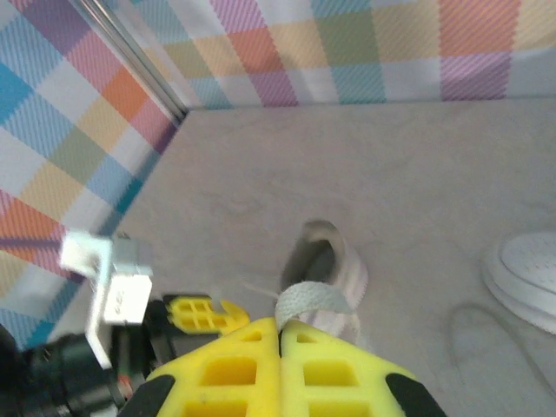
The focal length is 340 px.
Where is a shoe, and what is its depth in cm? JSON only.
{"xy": [519, 264], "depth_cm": 33.7}
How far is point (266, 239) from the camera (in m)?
0.539
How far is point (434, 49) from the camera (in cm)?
48.8
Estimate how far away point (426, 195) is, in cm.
47.2
